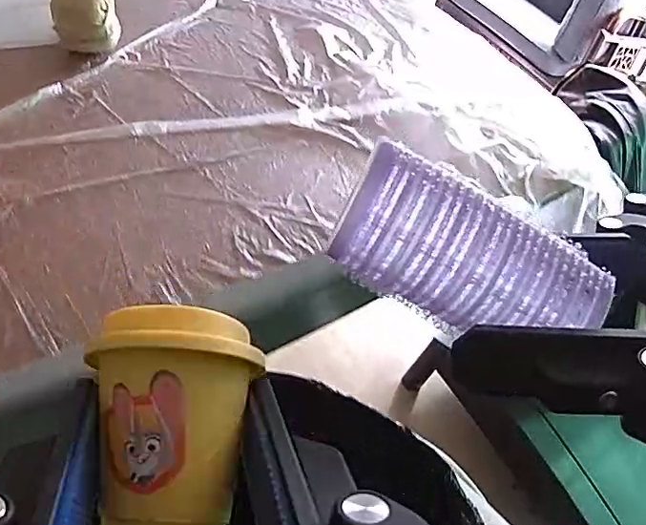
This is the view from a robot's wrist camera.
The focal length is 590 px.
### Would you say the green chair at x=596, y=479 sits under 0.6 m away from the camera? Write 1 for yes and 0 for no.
0

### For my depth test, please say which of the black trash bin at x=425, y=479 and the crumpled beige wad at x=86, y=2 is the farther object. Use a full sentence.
Measured from the camera, the farther of the black trash bin at x=425, y=479 and the crumpled beige wad at x=86, y=2 is the black trash bin.

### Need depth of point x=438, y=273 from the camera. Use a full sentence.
Along the camera's viewing axis, point x=438, y=273 is 0.133 m out.

